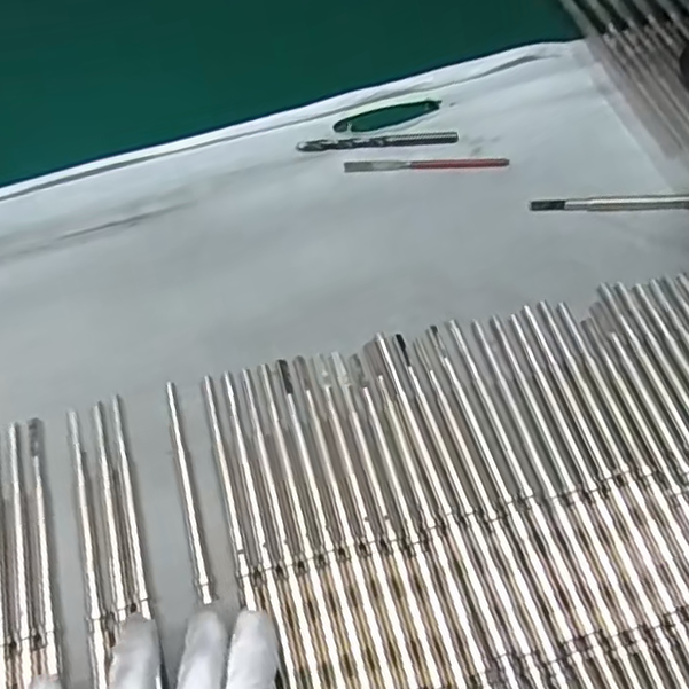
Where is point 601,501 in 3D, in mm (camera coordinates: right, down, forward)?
(127, 78, 361)

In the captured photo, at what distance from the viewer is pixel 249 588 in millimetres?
340

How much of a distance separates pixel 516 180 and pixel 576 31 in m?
0.163

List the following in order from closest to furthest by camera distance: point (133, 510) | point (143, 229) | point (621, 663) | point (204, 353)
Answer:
point (621, 663) → point (133, 510) → point (204, 353) → point (143, 229)

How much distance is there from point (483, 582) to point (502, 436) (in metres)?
0.076

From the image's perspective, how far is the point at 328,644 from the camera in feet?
1.078

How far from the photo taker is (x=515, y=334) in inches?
16.17

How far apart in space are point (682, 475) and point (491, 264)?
0.157 metres

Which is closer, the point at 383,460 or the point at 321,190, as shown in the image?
the point at 383,460

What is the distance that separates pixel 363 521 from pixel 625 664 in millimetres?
132

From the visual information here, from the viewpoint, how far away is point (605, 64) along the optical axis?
0.522m

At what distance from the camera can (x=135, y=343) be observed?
0.406 metres

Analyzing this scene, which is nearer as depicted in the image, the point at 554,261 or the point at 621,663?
the point at 621,663

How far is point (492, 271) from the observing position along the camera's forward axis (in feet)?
1.419

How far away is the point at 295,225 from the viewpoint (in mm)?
446

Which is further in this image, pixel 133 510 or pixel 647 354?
pixel 647 354

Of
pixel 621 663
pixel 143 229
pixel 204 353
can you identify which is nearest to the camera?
pixel 621 663

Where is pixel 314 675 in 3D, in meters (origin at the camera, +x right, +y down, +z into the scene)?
(-0.013, 0.144, 0.322)

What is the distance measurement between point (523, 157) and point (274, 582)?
312 millimetres

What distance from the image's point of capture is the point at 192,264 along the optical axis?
1.415ft

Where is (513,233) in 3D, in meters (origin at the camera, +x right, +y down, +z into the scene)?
(0.105, -0.069, 0.450)

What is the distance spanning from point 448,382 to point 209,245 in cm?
16.5

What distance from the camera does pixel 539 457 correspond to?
375 millimetres
